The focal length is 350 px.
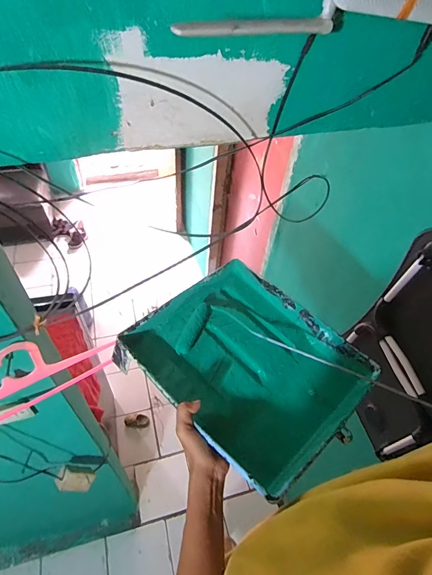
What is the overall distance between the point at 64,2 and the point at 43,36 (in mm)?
33

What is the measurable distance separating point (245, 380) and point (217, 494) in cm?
18.1

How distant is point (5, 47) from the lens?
30.4cm

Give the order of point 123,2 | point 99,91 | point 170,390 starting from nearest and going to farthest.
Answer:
point 123,2 → point 99,91 → point 170,390

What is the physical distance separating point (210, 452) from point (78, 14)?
0.504 m

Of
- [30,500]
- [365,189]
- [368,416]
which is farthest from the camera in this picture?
[30,500]

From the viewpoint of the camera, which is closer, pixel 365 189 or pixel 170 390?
pixel 170 390

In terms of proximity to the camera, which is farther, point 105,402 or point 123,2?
point 105,402

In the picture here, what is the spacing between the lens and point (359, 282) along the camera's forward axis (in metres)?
1.032

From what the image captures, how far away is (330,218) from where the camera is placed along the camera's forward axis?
107.3 cm

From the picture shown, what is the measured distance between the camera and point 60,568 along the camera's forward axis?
1722mm

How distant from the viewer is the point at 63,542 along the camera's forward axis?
186.0cm

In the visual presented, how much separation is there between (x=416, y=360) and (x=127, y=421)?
1869mm

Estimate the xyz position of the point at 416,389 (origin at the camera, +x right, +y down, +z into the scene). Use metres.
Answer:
(0.451, 0.229, 0.799)

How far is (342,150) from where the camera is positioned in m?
0.981

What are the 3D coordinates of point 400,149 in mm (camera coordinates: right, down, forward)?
(406, -304, 779)

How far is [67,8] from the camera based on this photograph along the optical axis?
299 mm

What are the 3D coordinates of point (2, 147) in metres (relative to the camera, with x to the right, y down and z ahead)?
(-0.220, -0.144, 0.364)

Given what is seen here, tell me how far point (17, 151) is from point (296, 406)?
531 millimetres

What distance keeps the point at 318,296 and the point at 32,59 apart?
3.685 ft

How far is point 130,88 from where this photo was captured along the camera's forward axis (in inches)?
14.09

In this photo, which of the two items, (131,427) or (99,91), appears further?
(131,427)

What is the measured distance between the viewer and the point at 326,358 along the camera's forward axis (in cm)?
64.5
